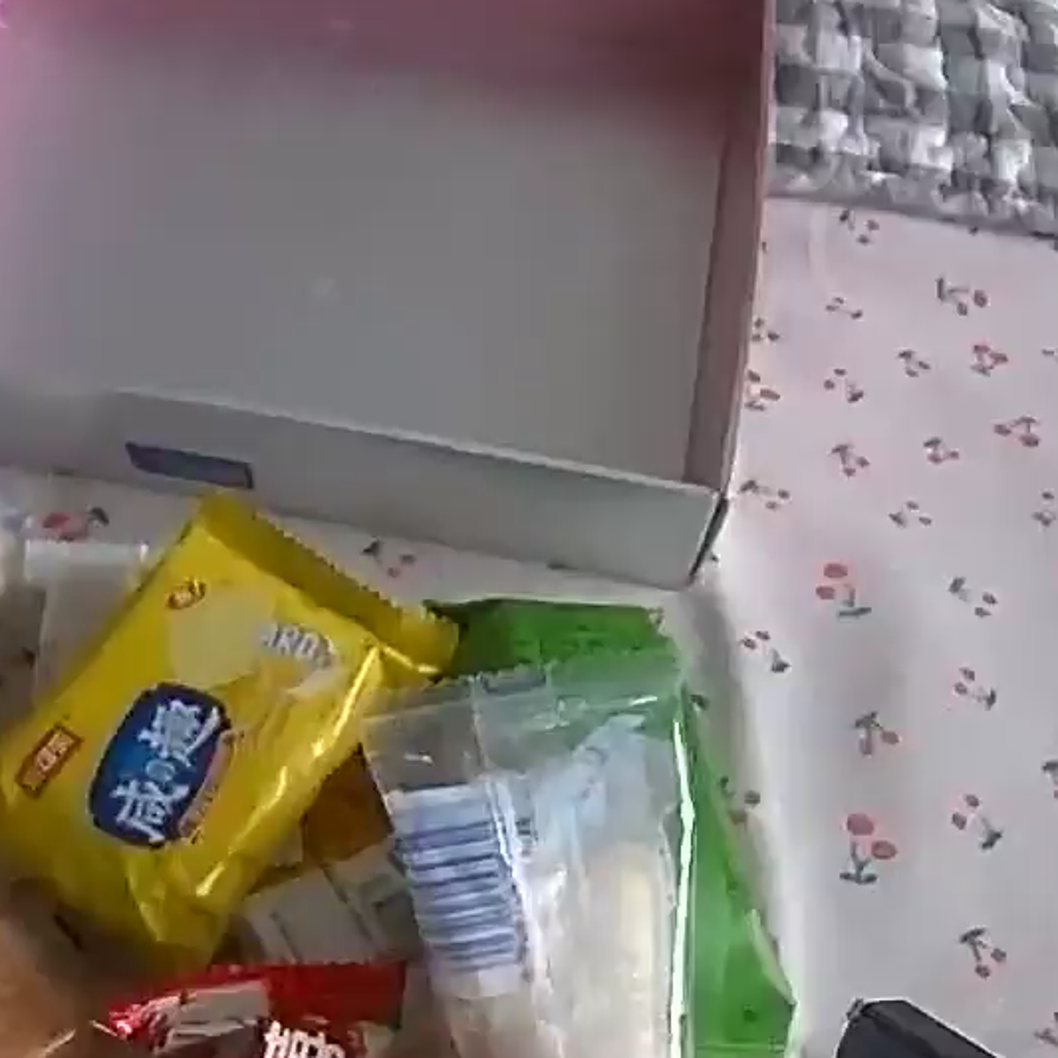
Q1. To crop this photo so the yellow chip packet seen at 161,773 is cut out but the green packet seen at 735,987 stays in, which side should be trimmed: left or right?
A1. left

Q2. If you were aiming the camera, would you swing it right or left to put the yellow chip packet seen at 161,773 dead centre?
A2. left

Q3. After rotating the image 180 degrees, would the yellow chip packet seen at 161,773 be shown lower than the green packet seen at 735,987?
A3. yes

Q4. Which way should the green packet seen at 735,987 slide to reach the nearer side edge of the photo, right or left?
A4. right

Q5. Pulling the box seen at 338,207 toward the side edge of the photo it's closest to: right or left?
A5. left

